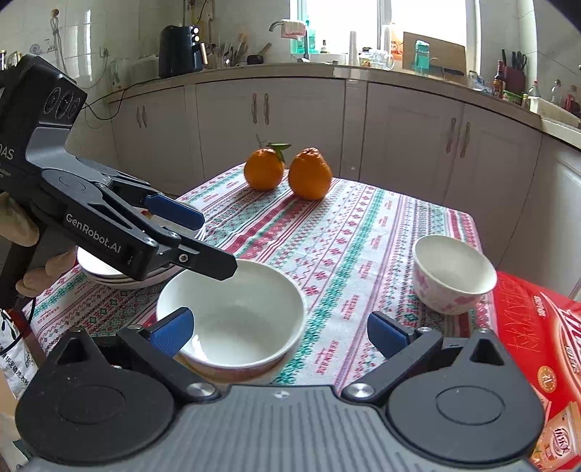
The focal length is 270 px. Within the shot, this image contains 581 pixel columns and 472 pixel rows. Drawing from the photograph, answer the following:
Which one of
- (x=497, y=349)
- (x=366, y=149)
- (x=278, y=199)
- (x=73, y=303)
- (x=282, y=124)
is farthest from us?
(x=282, y=124)

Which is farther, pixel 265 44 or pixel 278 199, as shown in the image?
pixel 265 44

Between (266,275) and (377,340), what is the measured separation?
12.2 cm

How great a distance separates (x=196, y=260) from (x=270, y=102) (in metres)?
1.093

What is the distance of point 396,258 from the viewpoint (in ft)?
1.143

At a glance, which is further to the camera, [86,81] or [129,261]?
[86,81]

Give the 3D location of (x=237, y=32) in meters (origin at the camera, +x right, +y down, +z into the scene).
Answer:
(-0.276, -1.362, 1.283)

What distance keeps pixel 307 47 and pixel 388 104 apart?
2.119 ft

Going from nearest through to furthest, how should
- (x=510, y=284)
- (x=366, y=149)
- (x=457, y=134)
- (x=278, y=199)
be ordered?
(x=510, y=284) < (x=278, y=199) < (x=457, y=134) < (x=366, y=149)

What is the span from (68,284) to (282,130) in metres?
1.027

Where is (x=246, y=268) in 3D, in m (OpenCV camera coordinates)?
(-0.030, 0.016, 0.230)

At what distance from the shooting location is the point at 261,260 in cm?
34.4

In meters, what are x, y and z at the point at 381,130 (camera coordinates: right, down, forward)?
(0.386, -0.459, 0.921)

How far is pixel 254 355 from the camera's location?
0.685 ft

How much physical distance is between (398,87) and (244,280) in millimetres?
959

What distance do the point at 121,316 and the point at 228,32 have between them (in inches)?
70.80

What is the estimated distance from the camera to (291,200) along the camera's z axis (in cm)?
48.3

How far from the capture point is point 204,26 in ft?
4.276

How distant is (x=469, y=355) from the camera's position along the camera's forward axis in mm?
62

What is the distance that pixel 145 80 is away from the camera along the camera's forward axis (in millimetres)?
1269

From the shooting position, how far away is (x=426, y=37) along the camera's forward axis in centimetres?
91.1

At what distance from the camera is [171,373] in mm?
63

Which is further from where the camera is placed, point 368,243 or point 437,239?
point 368,243
